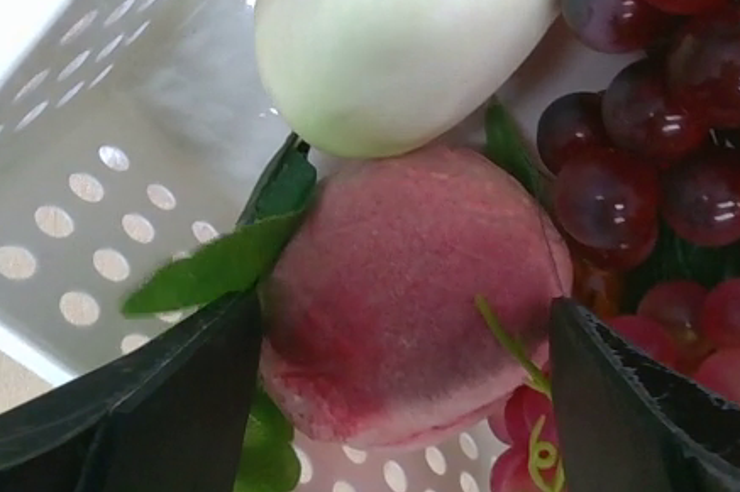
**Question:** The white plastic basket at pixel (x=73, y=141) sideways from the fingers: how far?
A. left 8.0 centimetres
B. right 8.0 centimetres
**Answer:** A. left 8.0 centimetres

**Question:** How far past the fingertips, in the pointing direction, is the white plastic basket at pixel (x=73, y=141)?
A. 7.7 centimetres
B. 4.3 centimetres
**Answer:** B. 4.3 centimetres

